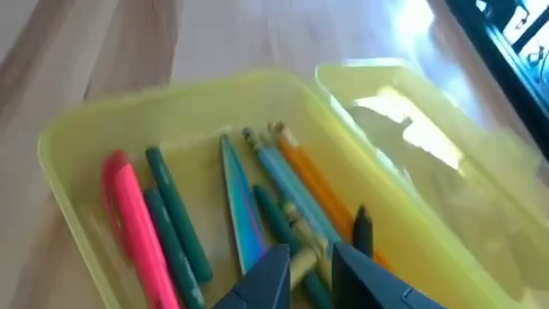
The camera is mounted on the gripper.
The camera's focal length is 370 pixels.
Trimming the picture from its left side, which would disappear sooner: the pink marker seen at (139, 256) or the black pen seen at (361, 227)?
the pink marker
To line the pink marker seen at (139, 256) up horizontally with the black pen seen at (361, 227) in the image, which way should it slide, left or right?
right
